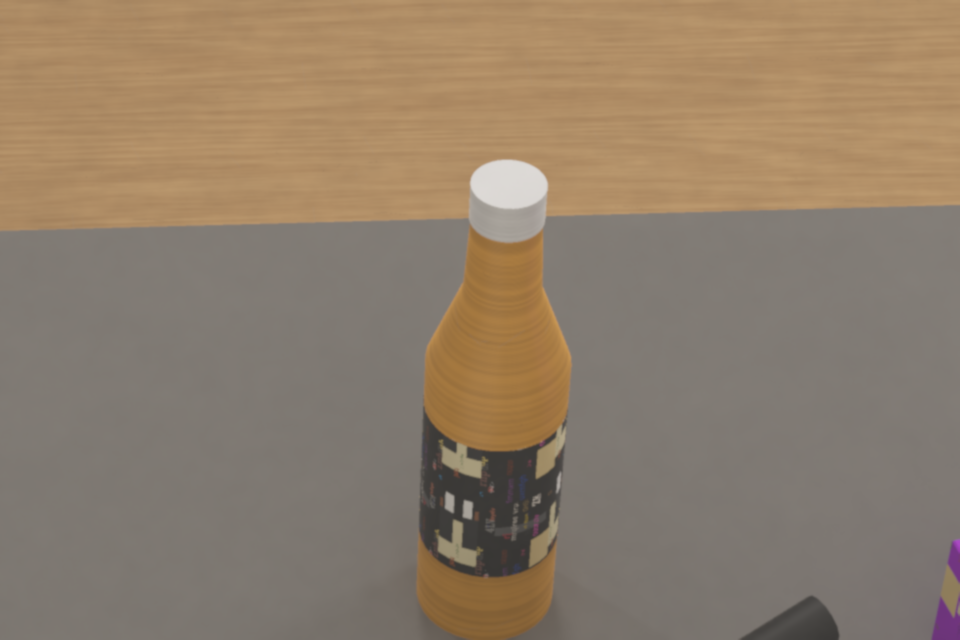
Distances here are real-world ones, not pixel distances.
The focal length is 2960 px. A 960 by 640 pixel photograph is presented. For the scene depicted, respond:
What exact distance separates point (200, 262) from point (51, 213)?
3.248 feet

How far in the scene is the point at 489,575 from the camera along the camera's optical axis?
49.46 inches

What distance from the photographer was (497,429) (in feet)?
3.93

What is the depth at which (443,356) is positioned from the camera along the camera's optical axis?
3.926 feet

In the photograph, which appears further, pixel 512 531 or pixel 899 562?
pixel 899 562

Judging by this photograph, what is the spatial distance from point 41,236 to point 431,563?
318 millimetres

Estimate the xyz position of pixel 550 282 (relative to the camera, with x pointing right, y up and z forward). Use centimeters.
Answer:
(3.5, 1.9, 146.2)

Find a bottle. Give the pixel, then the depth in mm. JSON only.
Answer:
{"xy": [494, 423], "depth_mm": 1197}

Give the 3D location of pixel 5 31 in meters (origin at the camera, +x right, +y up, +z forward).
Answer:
(-0.418, 0.254, 2.609)

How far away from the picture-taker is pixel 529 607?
1280 mm

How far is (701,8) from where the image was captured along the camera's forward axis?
8.784 feet

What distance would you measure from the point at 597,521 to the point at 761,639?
6.31 inches

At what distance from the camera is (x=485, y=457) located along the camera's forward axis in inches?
47.64

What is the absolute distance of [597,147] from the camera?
2.52 meters

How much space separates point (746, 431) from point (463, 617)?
18.9 centimetres

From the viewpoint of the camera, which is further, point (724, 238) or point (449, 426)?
point (724, 238)

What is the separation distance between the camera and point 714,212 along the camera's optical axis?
59.34 inches

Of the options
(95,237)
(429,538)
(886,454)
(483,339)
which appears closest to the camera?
(483,339)
